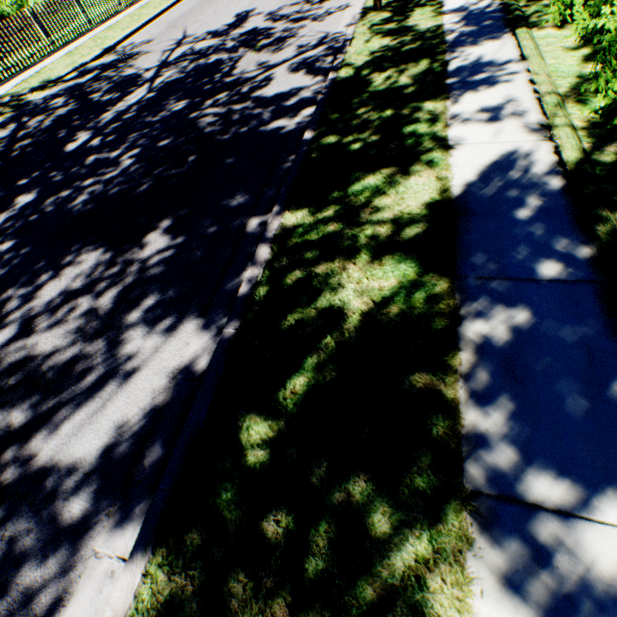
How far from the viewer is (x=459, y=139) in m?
4.07

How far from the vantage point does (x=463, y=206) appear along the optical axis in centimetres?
337

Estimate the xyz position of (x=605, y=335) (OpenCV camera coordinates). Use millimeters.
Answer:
(2248, 208, 2332)

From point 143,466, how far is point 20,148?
836 centimetres

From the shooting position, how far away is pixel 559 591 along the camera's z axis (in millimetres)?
1638

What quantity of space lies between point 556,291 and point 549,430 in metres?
1.21

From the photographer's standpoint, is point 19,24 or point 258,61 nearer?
point 258,61

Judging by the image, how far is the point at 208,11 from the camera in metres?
11.7

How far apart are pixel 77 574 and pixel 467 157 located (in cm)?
545

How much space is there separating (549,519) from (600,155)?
4.00 m

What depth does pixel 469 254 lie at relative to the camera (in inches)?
117

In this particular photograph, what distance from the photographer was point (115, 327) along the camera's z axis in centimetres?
342

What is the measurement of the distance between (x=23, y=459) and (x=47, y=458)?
24 centimetres

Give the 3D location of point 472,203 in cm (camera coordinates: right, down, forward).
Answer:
(179, -114, 336)

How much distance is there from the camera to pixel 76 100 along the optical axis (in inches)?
325

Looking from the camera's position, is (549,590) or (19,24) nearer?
(549,590)

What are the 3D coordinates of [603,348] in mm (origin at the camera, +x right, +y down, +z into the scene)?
(2187, 296, 2283)

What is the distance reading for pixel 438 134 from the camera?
4.21m

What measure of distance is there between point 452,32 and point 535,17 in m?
1.60

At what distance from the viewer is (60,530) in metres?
2.35

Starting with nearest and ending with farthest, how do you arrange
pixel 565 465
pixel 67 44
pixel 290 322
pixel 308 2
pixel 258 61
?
pixel 565 465
pixel 290 322
pixel 258 61
pixel 308 2
pixel 67 44

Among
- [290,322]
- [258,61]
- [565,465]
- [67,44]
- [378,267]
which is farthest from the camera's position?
[67,44]

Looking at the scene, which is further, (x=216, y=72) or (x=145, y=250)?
(x=216, y=72)
